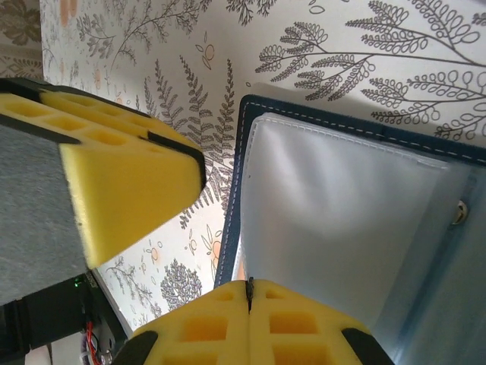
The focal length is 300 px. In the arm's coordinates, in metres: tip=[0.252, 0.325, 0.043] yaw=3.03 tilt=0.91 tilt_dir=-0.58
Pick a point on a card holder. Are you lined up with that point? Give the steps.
Card holder: at (348, 214)
Spot straight below the gripper: (300, 274)
Offset right in the picture ≈ 0.020 m
Offset up in the picture ≈ 0.024 m
Picture right, in the arm's axes = (cos(yaw), sin(yaw)) = (cos(3.03), sin(3.03)) = (-0.994, 0.111)
Picture up, in the arm's axes = (-sin(yaw), cos(yaw)) = (-0.111, -0.994)
Move = offset right × picture right + offset up × picture up = 0.020 × (-0.994, 0.111) + 0.024 × (-0.111, -0.994) = (-0.023, -0.022) m
Goal = tip + move = (0.252, 0.325) + (-0.023, -0.022) = (0.229, 0.303) m
Distance to move = √((-0.023)² + (-0.022)²) = 0.032 m
Lined up (within 0.02 m)? 0.032 ≥ 0.02, so no
